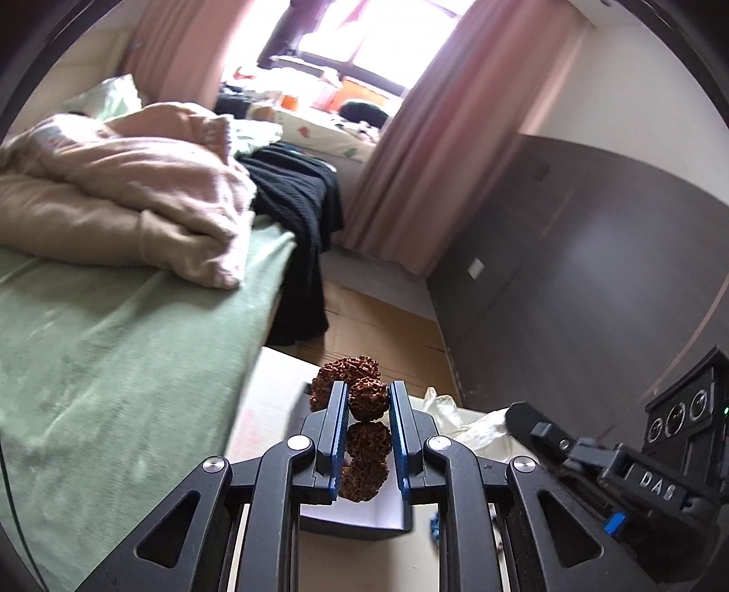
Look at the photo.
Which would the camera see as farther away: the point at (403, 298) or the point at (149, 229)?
The point at (403, 298)
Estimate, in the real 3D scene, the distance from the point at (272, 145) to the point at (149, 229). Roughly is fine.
102 cm
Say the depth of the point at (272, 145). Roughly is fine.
102 cm
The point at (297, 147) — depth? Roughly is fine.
129 cm
